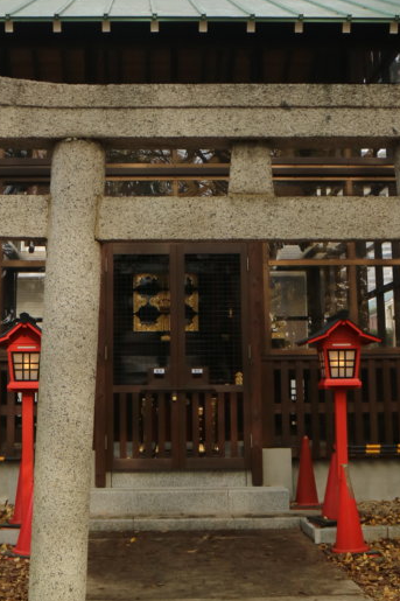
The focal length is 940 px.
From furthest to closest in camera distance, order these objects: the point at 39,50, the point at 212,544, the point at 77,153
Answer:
the point at 39,50 → the point at 212,544 → the point at 77,153

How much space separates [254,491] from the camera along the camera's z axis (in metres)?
11.7

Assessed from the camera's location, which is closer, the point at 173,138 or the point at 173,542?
the point at 173,138

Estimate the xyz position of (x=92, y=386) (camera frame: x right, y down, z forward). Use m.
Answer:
(-0.57, 0.45, 5.02)

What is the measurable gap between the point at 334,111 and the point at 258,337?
706 centimetres

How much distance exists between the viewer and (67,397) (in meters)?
4.91

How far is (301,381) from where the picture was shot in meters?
12.3

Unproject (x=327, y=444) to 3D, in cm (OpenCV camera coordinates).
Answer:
(162, 182, 1243)

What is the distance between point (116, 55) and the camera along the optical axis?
1258 cm

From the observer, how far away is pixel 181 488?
11.9 meters

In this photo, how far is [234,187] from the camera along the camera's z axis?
204 inches

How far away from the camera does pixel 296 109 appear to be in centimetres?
518

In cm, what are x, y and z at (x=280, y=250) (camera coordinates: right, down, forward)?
(108, -68, 1274)

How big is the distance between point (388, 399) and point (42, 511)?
8.21 m

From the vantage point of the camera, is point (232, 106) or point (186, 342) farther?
point (186, 342)

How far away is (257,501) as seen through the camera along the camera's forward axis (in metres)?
11.7

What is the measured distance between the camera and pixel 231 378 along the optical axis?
43.8 ft

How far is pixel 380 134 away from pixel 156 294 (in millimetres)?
7748

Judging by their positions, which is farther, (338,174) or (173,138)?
(338,174)

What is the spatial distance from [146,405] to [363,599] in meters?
4.55

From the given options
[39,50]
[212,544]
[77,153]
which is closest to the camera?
[77,153]

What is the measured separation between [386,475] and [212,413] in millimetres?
2375

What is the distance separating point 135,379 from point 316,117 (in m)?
7.99
